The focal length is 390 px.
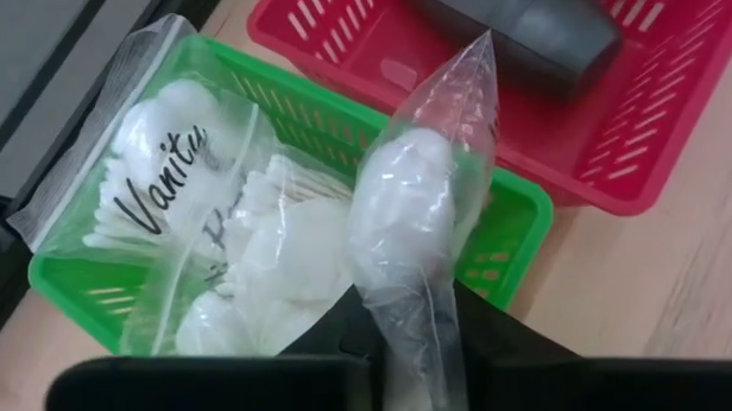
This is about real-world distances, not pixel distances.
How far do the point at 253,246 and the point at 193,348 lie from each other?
1.42 inches

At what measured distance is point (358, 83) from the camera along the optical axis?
13.3 cm

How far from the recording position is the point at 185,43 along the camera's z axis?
146 mm

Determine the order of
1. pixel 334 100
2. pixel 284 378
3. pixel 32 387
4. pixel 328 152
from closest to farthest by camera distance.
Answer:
pixel 284 378, pixel 334 100, pixel 328 152, pixel 32 387

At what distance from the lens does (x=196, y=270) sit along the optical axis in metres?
0.130

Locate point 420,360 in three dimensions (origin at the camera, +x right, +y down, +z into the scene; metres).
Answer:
(0.010, 0.029, 0.071)

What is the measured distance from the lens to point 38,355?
193mm

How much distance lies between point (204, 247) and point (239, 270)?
0.051ft

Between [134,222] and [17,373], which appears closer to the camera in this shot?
[134,222]

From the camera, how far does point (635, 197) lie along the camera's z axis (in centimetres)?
10.5

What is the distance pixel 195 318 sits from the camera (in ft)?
0.396

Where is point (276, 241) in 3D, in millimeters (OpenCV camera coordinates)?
(-29, 12, 124)

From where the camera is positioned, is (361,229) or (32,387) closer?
(361,229)

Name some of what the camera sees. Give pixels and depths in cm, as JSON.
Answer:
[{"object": "cotton balls", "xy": [404, 220], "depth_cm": 7.6}]

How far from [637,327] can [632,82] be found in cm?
10.1

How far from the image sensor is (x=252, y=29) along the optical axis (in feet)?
0.482

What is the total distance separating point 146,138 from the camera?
0.131m

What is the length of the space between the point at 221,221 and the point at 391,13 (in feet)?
0.448
